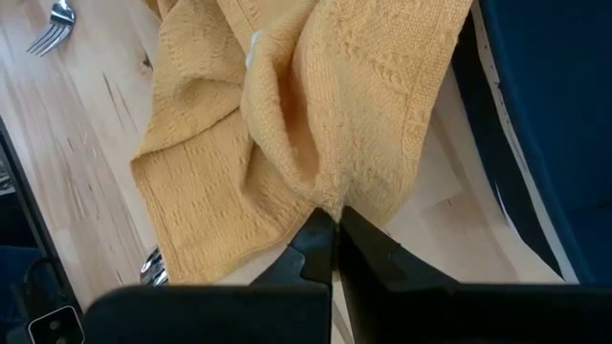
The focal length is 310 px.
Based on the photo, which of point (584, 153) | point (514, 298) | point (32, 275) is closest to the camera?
point (514, 298)

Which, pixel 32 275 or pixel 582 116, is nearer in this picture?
pixel 582 116

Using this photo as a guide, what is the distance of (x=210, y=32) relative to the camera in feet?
0.858

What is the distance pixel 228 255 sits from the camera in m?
0.293

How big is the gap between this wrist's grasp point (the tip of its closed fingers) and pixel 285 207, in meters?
0.174

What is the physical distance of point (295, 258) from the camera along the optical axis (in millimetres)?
69

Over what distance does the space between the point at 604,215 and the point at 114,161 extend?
0.447m

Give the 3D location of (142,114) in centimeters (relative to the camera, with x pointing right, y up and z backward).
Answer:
(-16.5, 5.9, -31.5)

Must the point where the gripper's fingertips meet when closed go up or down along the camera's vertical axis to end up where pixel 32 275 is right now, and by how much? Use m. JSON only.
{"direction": "down", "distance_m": 0.087}

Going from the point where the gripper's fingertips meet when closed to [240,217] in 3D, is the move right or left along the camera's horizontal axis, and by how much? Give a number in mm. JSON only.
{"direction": "left", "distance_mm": 70}

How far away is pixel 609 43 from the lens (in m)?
0.246

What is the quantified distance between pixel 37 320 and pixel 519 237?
17.68 inches

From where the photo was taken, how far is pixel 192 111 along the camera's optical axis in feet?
0.934

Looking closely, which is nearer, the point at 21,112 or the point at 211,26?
the point at 211,26

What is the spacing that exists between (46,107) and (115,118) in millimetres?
84

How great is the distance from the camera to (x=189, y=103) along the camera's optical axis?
283mm

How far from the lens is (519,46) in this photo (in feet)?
0.841

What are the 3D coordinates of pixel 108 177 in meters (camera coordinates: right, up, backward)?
(-0.204, -0.006, -0.320)

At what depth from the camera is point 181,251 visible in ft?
0.977

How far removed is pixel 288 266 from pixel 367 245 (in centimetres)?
2.2

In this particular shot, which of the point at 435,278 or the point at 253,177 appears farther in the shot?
the point at 253,177

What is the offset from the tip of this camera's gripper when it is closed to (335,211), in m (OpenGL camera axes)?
(-0.001, 0.006, 0.010)

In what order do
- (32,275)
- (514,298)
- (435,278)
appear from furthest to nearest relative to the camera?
(32,275) → (435,278) → (514,298)

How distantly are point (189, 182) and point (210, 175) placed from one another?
23mm

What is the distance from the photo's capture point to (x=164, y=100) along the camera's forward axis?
0.282 m

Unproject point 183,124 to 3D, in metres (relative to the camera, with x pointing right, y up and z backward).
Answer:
(-0.113, 0.044, -0.287)

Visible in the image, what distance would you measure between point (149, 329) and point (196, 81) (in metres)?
0.271
